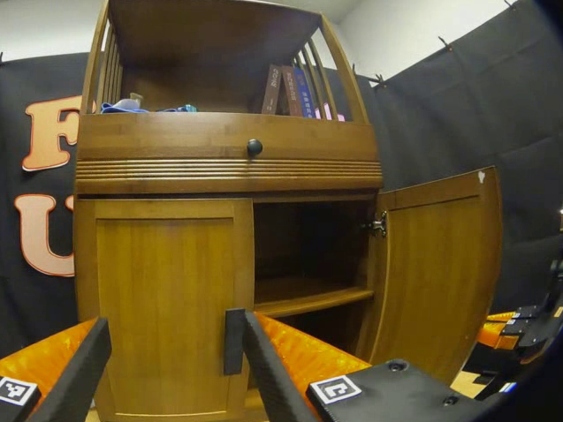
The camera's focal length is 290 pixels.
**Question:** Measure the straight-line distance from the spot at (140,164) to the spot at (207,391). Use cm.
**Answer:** About 45cm.

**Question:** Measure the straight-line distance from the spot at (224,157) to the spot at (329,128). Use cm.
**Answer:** About 22cm.

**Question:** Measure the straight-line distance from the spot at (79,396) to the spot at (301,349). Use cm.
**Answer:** About 10cm.

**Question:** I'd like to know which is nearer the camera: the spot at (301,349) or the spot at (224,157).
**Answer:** The closer one is the spot at (301,349).

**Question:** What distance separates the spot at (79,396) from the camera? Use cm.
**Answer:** About 7cm.

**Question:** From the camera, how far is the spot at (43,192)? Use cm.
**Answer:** About 69cm from the camera.

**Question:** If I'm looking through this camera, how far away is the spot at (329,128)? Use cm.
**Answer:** It's roughly 52cm from the lens.

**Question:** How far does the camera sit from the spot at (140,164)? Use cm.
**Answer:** 37cm from the camera.

